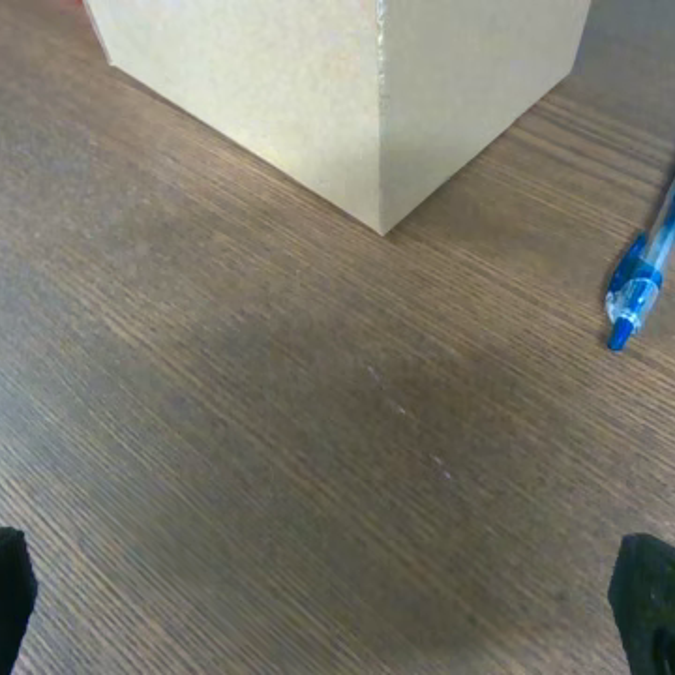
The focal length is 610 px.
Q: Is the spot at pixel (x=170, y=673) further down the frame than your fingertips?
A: Yes.
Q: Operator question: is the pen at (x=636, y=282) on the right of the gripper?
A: Yes.
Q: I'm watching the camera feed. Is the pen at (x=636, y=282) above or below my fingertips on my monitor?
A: Above.
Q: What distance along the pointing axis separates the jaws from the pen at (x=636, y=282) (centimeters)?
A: 13.0
